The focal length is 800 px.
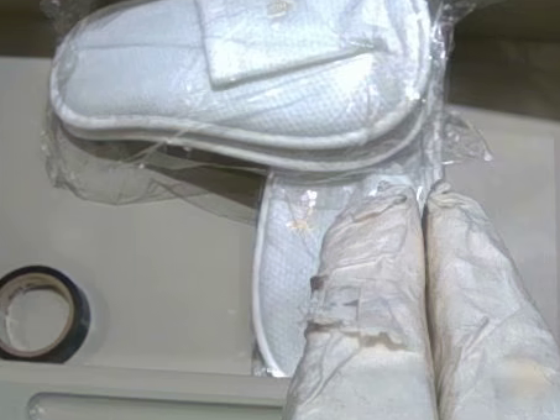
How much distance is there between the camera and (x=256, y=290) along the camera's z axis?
1.467 ft

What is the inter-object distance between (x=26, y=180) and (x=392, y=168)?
229 millimetres

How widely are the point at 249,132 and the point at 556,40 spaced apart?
0.226m

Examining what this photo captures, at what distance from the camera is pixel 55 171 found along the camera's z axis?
0.512m

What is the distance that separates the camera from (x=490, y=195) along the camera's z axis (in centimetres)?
47.5

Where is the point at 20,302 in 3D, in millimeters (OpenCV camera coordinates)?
(-155, 56, 487)

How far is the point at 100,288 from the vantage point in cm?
48.6

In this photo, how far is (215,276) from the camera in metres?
0.483

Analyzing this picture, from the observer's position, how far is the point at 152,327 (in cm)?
47.7

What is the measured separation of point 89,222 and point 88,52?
0.360ft

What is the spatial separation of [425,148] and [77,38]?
0.237m

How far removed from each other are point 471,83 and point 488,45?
40 millimetres

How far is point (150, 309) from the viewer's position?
0.480 metres

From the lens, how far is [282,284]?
45.5cm

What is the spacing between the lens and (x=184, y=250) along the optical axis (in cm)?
48.9

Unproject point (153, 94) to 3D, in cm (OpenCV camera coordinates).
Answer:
(-7.4, -6.8, 48.6)

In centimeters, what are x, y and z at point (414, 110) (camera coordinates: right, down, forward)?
(7.5, -5.5, 44.3)
